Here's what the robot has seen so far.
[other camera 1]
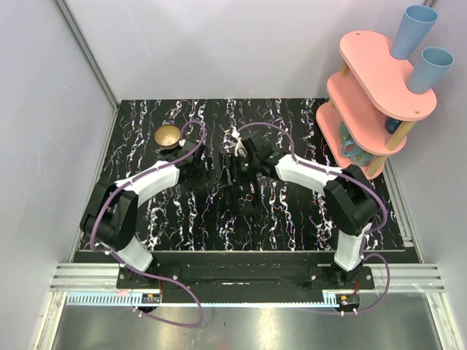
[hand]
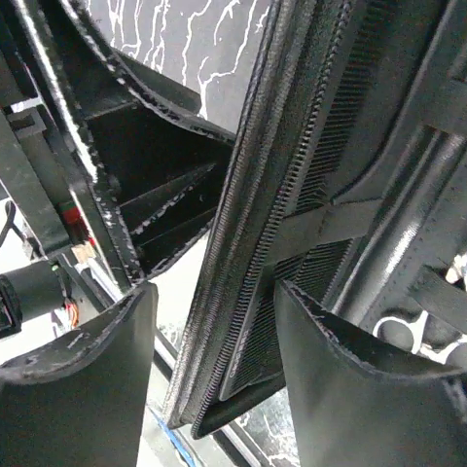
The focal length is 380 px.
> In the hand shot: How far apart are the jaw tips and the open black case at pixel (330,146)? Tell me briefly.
approx 6.8 centimeters
